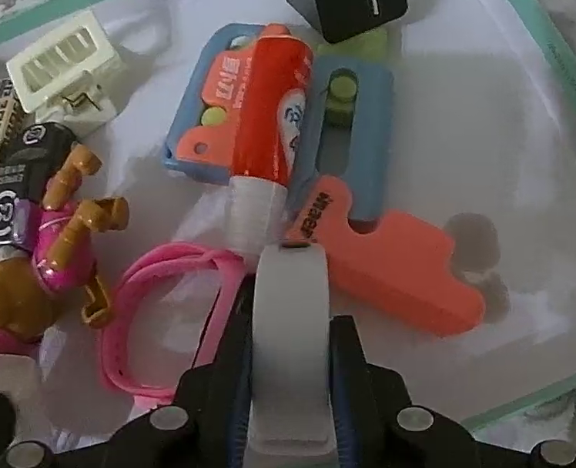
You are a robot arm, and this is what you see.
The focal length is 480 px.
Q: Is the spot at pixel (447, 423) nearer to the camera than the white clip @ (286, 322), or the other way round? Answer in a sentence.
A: Checking the white clip @ (286, 322) against the spot at pixel (447, 423), the one with less depth is the spot at pixel (447, 423).
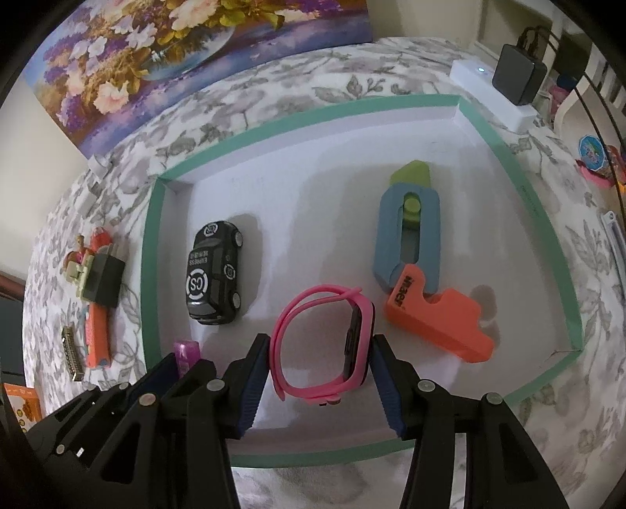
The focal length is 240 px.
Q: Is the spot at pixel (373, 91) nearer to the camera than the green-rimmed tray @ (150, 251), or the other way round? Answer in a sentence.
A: Checking the green-rimmed tray @ (150, 251) against the spot at pixel (373, 91), the one with less depth is the green-rimmed tray @ (150, 251).
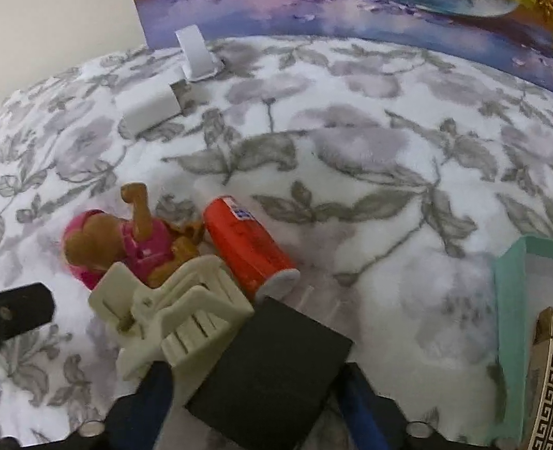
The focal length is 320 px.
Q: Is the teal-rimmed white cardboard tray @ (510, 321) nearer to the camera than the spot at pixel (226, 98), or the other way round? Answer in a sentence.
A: Checking the spot at pixel (226, 98) against the teal-rimmed white cardboard tray @ (510, 321), the one with less depth is the teal-rimmed white cardboard tray @ (510, 321).
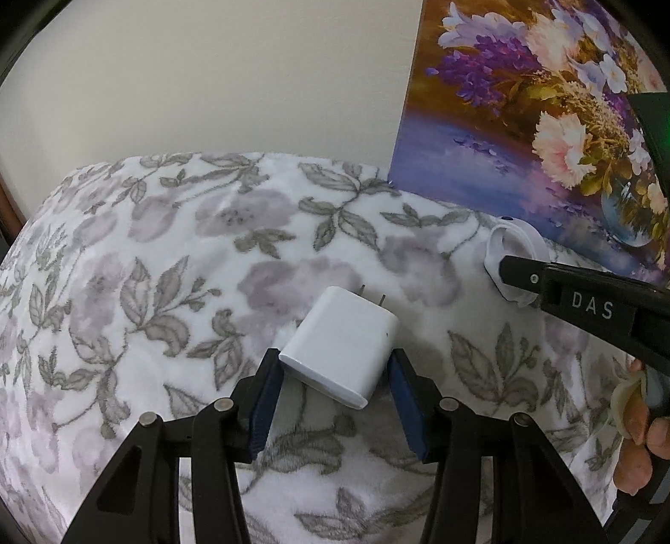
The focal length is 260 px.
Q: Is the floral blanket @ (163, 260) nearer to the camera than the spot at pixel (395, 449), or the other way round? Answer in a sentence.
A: Checking the spot at pixel (395, 449) against the floral blanket @ (163, 260), the one with less depth is the spot at pixel (395, 449).
